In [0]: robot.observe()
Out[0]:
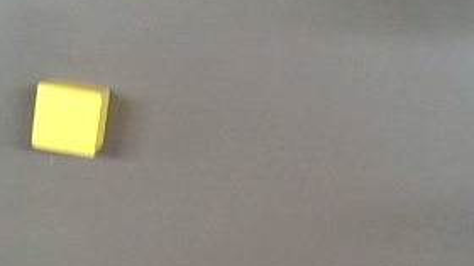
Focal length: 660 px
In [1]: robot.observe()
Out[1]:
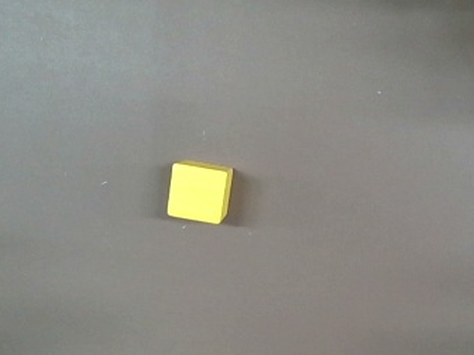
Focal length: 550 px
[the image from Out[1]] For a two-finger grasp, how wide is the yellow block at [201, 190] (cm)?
Roughly 5.4 centimetres
